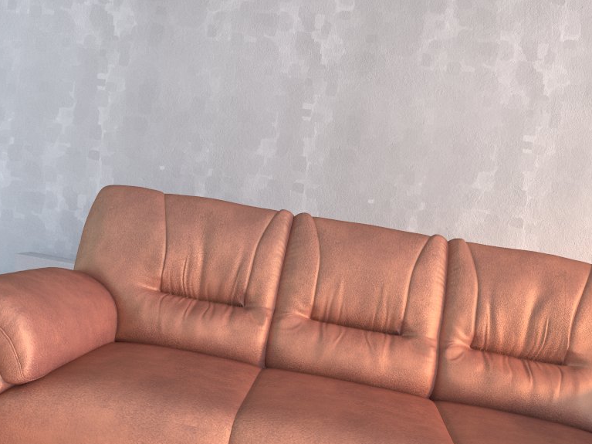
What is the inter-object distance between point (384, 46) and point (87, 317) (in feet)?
6.58

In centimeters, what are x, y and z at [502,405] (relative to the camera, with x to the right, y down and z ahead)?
(65, 58, 217)

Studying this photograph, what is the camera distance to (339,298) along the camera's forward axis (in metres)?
2.31

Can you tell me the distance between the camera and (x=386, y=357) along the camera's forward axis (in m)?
2.20

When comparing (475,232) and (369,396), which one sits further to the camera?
(475,232)

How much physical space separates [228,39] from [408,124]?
0.97m

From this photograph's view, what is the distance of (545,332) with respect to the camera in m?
2.27

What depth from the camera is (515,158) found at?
3296 millimetres

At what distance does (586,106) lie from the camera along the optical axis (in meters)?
3.27

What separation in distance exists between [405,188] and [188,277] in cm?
137

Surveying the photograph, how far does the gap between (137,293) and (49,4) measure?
190 cm

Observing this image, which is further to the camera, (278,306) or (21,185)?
(21,185)

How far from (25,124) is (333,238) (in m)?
1.94

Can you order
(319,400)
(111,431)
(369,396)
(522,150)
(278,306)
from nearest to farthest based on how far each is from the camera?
(111,431) → (319,400) → (369,396) → (278,306) → (522,150)

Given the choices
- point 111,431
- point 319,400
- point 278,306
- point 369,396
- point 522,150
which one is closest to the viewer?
point 111,431

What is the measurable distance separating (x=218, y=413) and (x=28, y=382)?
19.9 inches

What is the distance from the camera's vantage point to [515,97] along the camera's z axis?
3.29 m

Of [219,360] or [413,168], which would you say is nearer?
[219,360]

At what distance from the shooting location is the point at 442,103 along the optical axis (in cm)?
332

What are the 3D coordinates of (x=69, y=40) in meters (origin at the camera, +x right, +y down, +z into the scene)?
(-1.15, -0.92, 3.45)

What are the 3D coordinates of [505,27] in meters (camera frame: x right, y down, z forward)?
(0.98, -0.91, 3.30)

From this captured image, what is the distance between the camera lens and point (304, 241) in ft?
7.85

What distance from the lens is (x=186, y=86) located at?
134 inches
